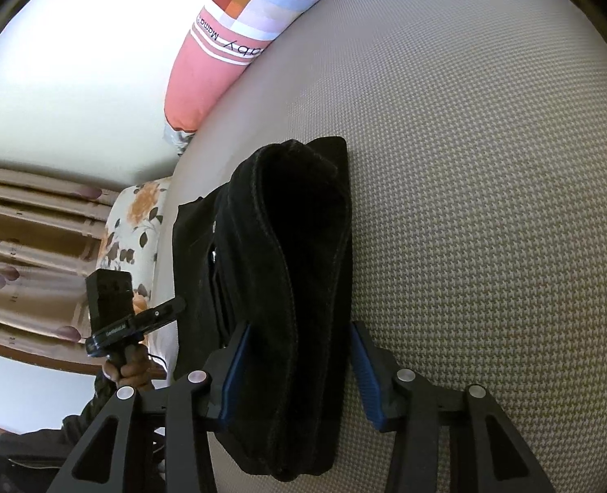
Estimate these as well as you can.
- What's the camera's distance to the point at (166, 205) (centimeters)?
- roughly 72.2 cm
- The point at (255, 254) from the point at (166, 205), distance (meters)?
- roughly 0.752 m
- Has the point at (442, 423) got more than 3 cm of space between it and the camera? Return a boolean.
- true
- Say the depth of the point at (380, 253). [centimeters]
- roughly 11.6 cm
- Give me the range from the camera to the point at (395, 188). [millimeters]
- roughly 116 mm
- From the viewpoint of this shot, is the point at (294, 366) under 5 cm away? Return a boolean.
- false
